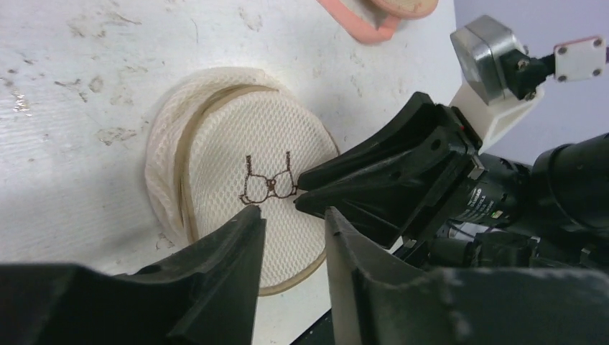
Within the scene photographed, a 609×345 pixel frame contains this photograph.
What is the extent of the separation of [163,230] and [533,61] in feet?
0.82

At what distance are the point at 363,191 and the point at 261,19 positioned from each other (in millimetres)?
181

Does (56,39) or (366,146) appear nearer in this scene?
(56,39)

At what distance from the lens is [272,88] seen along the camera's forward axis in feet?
0.87

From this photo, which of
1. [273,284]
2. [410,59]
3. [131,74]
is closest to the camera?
[131,74]

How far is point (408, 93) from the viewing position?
0.47 metres

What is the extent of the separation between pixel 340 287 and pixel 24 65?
0.20 m

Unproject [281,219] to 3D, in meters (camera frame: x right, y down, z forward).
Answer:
(-0.018, 0.036, 0.264)

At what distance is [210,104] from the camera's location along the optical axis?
0.21 m

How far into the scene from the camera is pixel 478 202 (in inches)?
8.63

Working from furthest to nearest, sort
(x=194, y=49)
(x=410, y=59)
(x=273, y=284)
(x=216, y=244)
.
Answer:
(x=410, y=59)
(x=273, y=284)
(x=194, y=49)
(x=216, y=244)

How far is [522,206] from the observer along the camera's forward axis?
0.23m

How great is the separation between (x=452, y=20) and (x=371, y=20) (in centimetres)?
29.7

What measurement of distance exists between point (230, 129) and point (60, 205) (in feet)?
0.36

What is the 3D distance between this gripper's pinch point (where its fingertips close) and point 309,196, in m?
0.09

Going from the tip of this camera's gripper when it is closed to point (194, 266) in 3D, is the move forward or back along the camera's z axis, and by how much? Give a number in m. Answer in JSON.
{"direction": "back", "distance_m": 0.073}

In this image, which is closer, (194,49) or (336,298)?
(336,298)

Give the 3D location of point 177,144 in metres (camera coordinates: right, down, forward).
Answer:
(-0.079, -0.020, 0.194)

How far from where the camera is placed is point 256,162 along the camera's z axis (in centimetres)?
24.2

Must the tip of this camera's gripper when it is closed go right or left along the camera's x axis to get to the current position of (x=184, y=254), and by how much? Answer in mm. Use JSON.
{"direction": "left", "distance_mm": 27}

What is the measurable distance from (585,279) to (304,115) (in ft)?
0.81

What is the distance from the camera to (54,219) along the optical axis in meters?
0.18

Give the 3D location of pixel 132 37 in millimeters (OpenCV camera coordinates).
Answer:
(-113, -92, 205)

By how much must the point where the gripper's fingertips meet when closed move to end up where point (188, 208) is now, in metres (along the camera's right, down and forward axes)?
(-0.068, 0.003, 0.050)

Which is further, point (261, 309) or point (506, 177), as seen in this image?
point (261, 309)

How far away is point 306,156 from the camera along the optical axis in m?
0.27

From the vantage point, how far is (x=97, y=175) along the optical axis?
0.19 meters
